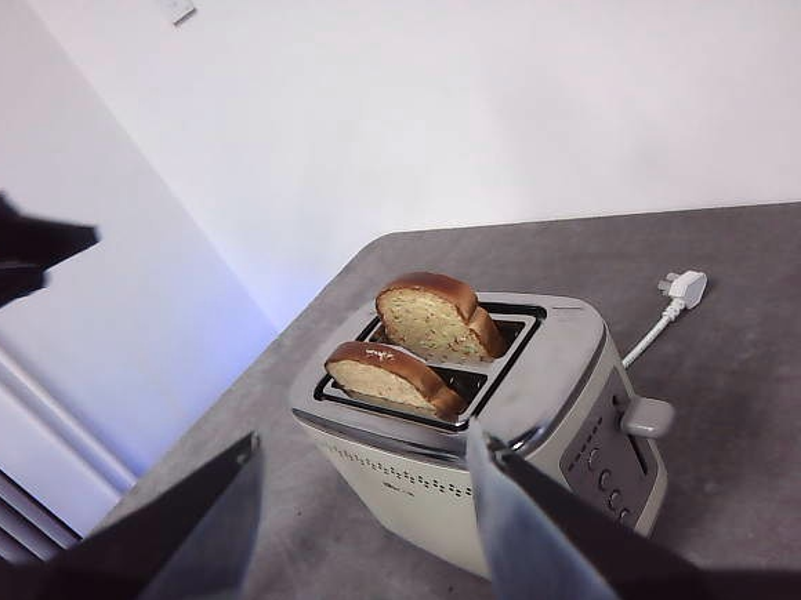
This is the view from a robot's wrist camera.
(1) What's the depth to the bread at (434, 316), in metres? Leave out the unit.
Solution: 0.465
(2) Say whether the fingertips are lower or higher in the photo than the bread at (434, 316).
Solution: lower
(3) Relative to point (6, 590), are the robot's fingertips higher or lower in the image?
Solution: higher
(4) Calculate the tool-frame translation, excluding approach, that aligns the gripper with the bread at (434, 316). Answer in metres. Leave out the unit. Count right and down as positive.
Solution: [0.049, 0.088]
